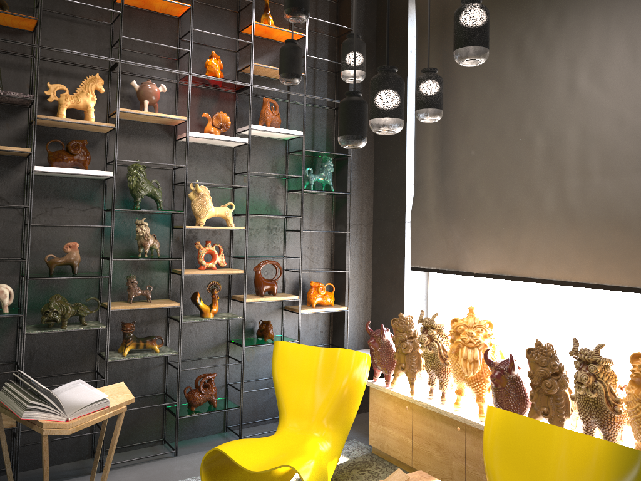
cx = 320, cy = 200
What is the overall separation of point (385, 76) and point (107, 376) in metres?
2.88

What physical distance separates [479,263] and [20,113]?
3330mm

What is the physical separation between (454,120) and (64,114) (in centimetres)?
279

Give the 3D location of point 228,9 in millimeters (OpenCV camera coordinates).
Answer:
(-756, -1565, 4533)

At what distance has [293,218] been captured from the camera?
482 centimetres

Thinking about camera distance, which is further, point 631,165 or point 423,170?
point 423,170

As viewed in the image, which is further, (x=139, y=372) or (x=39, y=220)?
(x=139, y=372)

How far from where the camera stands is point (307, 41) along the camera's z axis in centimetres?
464

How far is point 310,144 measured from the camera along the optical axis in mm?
4948

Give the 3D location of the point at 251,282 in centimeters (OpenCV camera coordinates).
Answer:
(-57, 68, 457)

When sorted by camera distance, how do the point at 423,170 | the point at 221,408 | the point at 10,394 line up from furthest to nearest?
1. the point at 423,170
2. the point at 221,408
3. the point at 10,394

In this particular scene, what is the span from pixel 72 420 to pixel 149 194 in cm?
155

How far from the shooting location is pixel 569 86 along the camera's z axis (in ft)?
11.5

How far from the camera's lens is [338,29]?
5166mm

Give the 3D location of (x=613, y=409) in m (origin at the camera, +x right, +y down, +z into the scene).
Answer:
(1.38, 0.98, 2.60)

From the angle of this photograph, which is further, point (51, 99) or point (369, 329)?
point (369, 329)

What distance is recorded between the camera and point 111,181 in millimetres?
3985

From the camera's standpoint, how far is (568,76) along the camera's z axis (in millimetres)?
3525

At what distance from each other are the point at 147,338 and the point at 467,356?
2189 millimetres

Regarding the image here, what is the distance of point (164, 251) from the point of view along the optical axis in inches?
165

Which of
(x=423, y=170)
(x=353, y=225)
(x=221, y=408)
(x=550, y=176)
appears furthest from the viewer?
(x=353, y=225)

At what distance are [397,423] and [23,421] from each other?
2.30 meters

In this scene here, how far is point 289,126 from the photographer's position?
482 cm
